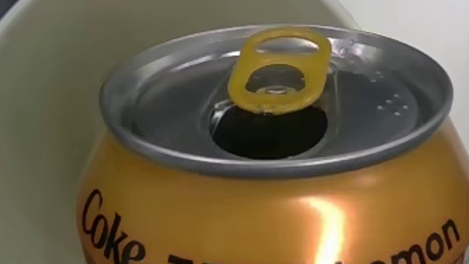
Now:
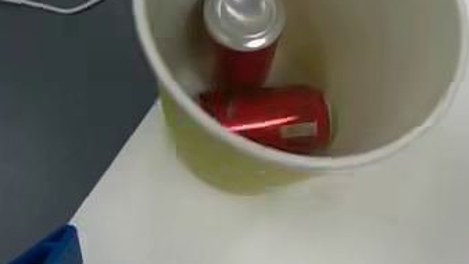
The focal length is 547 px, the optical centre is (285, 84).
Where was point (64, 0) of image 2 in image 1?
out of view
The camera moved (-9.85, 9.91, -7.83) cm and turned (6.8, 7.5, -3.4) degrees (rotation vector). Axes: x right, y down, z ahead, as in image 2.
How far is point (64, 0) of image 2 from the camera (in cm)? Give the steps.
In image 1: out of view, so can't triangulate
Estimated depth ≈ 132.5 cm
